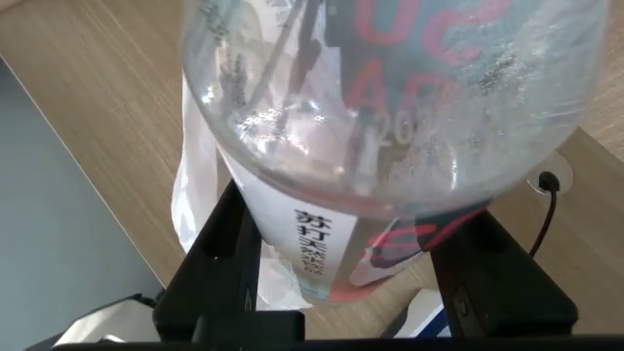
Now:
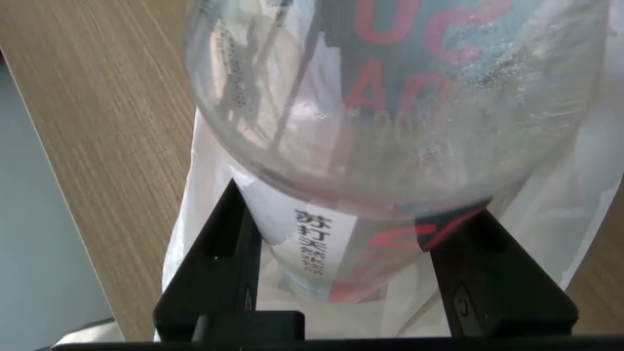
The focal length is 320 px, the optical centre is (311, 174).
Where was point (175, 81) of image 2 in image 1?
[152, 88]
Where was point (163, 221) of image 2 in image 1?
[159, 190]
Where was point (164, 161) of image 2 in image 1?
[153, 148]
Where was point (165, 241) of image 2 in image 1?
[162, 203]
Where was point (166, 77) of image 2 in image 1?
[144, 86]
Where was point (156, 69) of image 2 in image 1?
[135, 81]
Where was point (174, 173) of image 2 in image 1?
[161, 156]
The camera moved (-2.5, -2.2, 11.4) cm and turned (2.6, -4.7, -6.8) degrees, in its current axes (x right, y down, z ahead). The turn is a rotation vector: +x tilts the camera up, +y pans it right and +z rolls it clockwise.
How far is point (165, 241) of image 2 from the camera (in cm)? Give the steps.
Same point in image 1: (162, 203)
Lens distortion: small
Without the rotation = (162, 203) rotated by (-2.6, 4.7, 6.8) degrees = (189, 201)
Shift in y = 201 − 241 = -40 px
Pixels from centre = 201 − 174 = 27 px
Depth = (focal length × move down − pixels from centre × move ahead) ÷ shift = (320 × (-2.2) − 27 × 11.4) ÷ (-40) = (-704 − 307.8) ÷ (-40) = -1011.8 ÷ (-40) = 25.3 cm
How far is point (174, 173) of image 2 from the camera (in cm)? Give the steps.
Same point in image 1: (161, 156)
Lens distortion: small
Without the rotation = (161, 156) rotated by (-2.6, 4.7, 6.8) degrees = (194, 155)
Shift in x = 194 − 174 = 20 px
Pixels from centre = 194 − 311 = -117 px
Depth = (focal length × move right − pixels from centre × move ahead) ÷ shift = (320 × (-2.5) − (-117) × 11.4) ÷ 20 = (-800 − (-1333.8)) ÷ 20 = 533.8 ÷ 20 = 26.7 cm
